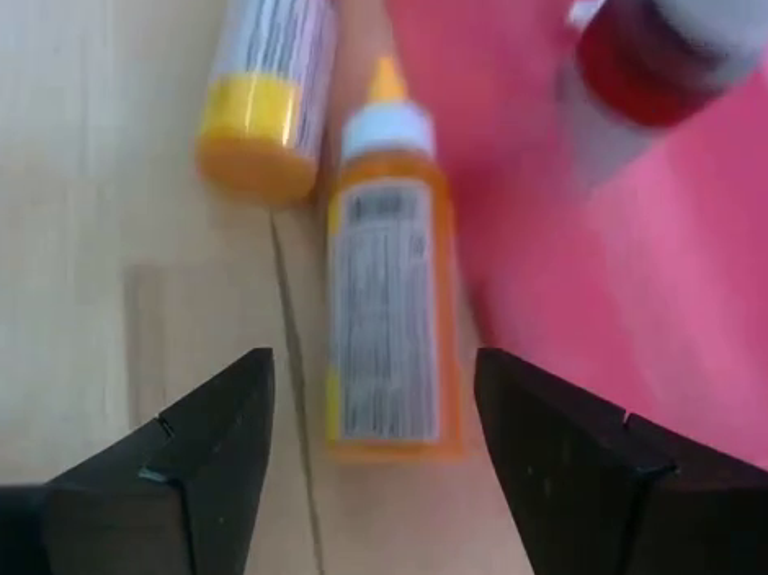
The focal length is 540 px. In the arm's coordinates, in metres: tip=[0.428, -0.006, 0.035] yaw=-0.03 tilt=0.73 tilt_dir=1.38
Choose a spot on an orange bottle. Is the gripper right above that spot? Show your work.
Orange bottle: at (386, 289)
Going straight down, the gripper lands at: (376, 387)
Error right in the image ≈ 0.002 m
Error up in the image ≈ 0.023 m
Image right, in the arm's axes = (cos(yaw), sin(yaw)) = (cos(-0.03), sin(-0.03)) = (1.000, -0.030)
Image up, in the arm's axes = (-sin(yaw), cos(yaw)) = (0.030, 1.000)
Move = error right × image right + error up × image up = 0.002 × (1.000, -0.030) + 0.023 × (0.030, 1.000) = (0.003, 0.023) m
Target = tip + move = (0.428, -0.006) + (0.003, 0.023) = (0.431, 0.017) m
Length of the move = √(0.003² + 0.023²) = 0.023 m
Lined up (within 0.02 m)? 0.023 ≥ 0.02, so no
